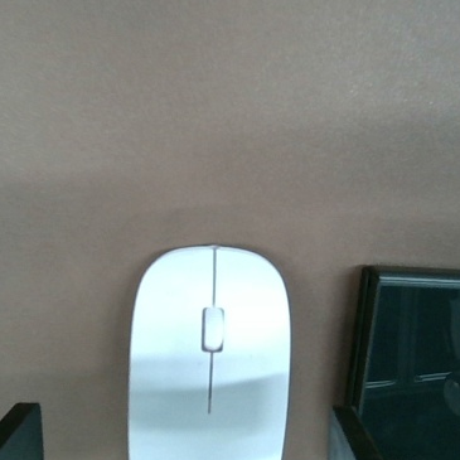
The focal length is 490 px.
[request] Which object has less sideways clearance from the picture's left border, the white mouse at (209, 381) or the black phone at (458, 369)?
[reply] The white mouse
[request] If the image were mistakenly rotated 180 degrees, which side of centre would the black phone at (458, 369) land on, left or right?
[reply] Left
